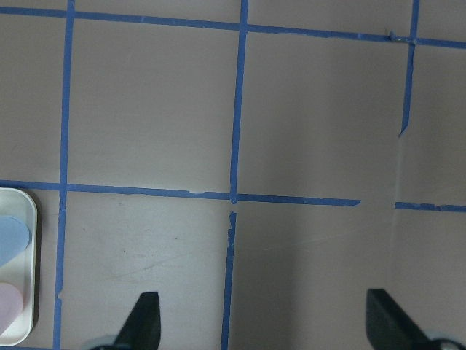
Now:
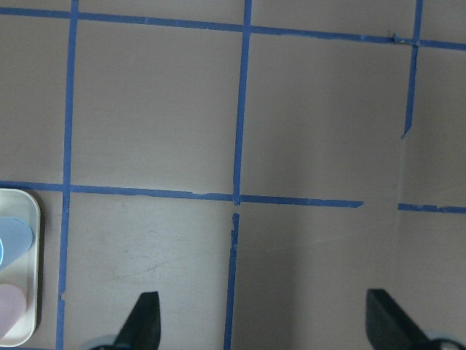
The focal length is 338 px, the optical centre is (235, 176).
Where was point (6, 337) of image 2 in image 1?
[3, 336]
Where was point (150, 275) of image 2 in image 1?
[147, 274]
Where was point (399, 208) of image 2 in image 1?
[396, 206]
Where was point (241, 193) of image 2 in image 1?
[238, 192]
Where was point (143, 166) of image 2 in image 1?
[139, 165]
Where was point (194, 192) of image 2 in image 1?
[191, 191]
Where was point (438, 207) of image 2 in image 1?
[436, 206]
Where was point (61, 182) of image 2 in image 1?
[58, 181]
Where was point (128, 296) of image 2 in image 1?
[125, 295]
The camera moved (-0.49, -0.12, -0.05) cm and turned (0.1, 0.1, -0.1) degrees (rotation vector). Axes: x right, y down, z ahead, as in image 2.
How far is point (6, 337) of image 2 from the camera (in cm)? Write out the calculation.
Match in image 1: (3, 336)
Lens distortion: small
Without the rotation = (3, 336) rotated by (-0.1, -0.1, 0.1) degrees = (2, 337)
Disparity in x = 2 - 6 = -4 px, too small to triangulate
Estimated depth ~ 46.6 cm
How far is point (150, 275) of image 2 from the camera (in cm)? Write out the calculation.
Match in image 1: (147, 274)
Lens distortion: small
Without the rotation = (147, 274) rotated by (-0.1, -0.1, 0.1) degrees = (146, 275)
Disparity in x = 146 - 150 = -4 px, too small to triangulate
Estimated depth ~ 48.1 cm
